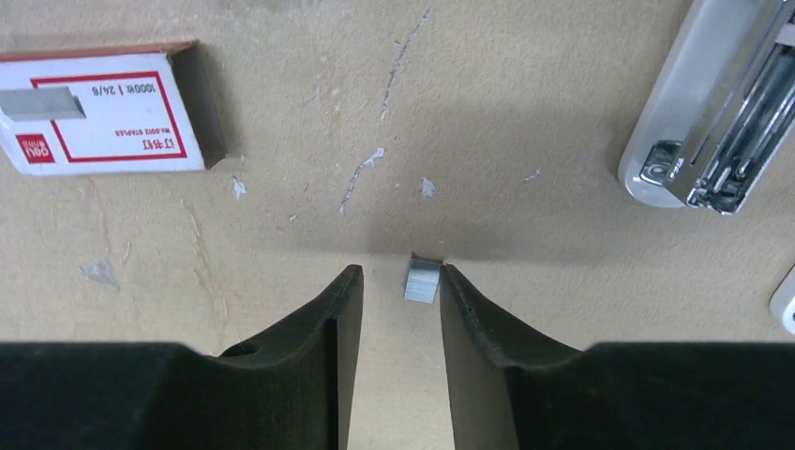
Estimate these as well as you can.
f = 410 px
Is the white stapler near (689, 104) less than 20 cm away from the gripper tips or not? Yes.
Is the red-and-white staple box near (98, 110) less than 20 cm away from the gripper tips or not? Yes.
